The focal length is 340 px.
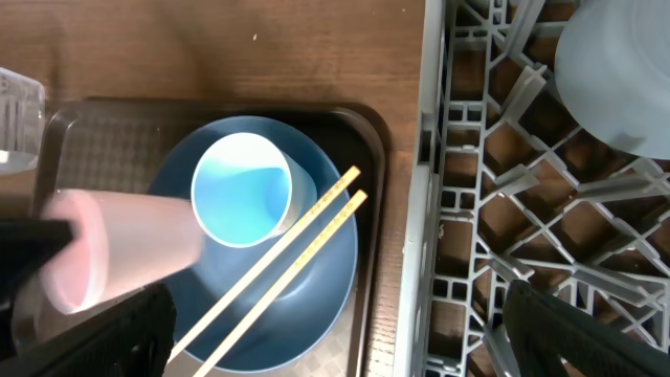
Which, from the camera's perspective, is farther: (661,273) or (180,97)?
(180,97)

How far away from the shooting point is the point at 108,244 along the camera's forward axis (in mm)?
207

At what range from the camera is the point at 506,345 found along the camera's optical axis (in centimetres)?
22.6

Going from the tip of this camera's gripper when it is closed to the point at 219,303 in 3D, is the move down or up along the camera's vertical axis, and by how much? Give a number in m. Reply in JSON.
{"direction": "down", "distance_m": 0.053}

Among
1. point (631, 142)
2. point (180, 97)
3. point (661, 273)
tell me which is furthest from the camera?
point (180, 97)

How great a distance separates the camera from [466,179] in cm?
26.5

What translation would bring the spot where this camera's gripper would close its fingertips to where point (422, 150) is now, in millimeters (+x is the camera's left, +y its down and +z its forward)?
(-52, -56, 98)

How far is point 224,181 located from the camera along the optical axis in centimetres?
25.7

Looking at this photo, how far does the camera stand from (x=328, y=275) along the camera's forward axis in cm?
28.1

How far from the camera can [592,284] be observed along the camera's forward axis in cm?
21.7

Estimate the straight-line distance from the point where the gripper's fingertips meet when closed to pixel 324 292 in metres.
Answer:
0.189

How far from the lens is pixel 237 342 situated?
0.964 ft

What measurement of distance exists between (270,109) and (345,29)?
102 millimetres

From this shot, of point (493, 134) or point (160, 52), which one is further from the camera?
point (160, 52)

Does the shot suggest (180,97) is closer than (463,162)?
No

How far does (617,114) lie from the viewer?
182 millimetres

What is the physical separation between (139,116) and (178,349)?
251 millimetres

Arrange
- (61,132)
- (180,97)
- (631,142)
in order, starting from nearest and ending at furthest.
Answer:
1. (631,142)
2. (180,97)
3. (61,132)

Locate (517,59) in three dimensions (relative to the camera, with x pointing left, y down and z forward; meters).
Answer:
(-0.141, -0.096, 0.255)

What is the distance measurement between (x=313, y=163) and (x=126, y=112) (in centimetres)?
25.5

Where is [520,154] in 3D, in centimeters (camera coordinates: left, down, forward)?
(-14.4, -2.5, 25.8)

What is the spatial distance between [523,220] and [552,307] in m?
0.199

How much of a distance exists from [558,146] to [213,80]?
0.315 meters

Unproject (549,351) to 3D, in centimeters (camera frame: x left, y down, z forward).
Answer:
(-5.1, 3.9, 7.9)

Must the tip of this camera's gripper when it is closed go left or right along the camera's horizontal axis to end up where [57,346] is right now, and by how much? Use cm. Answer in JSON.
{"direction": "left", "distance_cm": 4.9}

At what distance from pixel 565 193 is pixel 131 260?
30.5 centimetres

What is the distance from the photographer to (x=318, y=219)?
263 mm
